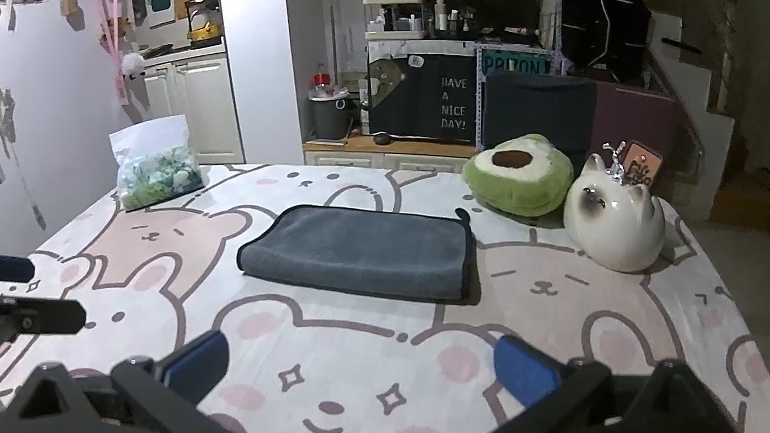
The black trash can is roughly 23.9 cm across.
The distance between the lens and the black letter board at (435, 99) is 218.5 cm.
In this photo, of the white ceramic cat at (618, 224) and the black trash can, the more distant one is the black trash can.
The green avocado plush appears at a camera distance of 57.2 cm.
